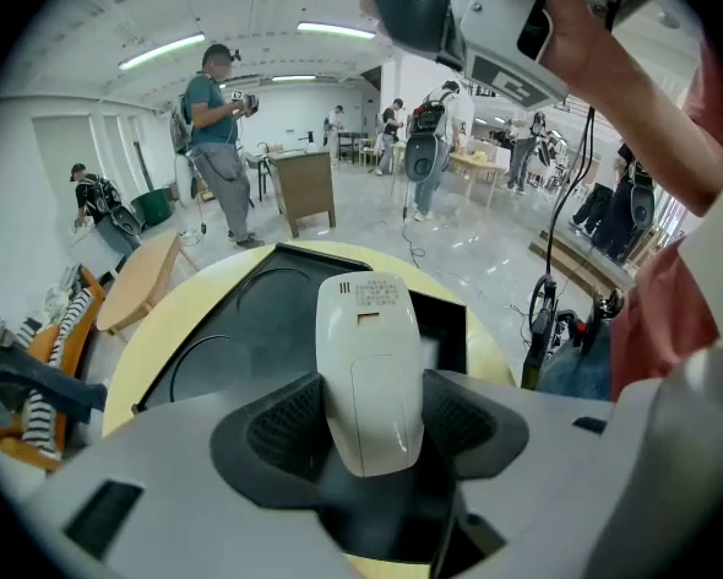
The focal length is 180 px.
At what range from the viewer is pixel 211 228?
2003 mm

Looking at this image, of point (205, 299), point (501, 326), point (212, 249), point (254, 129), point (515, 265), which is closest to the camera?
point (205, 299)

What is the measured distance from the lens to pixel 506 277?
130.9 cm

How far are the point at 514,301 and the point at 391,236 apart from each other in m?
1.216

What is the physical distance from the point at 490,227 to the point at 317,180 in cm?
201.9

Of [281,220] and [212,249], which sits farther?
[281,220]

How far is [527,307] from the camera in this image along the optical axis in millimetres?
1089

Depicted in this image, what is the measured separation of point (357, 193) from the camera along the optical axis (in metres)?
2.637

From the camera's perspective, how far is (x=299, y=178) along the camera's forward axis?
146.2cm

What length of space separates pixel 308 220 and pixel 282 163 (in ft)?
2.505

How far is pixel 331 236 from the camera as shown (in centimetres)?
177.1

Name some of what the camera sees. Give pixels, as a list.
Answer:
- white remote control (370,369)
- black container (256,308)

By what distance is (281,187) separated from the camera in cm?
143.4

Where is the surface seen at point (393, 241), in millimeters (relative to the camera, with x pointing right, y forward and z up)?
(303, 1689, 456)

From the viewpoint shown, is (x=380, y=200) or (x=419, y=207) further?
(x=380, y=200)

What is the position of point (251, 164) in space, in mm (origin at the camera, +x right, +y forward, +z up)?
(-1748, 2349, 1924)

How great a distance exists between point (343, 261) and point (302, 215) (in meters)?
1.742

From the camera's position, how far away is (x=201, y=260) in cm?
154.5
